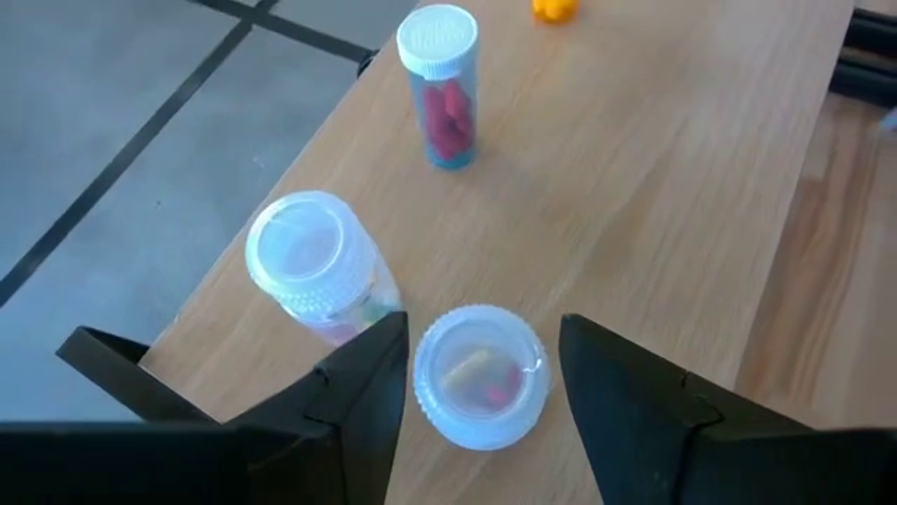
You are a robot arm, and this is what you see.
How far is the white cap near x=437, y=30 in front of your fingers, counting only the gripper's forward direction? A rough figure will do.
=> 6 centimeters
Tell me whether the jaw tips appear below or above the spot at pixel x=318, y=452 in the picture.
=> above
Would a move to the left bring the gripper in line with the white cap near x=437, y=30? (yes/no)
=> yes
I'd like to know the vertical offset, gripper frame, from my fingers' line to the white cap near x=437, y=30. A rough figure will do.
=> up by 7 centimeters
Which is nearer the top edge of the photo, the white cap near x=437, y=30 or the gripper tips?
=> the white cap near x=437, y=30
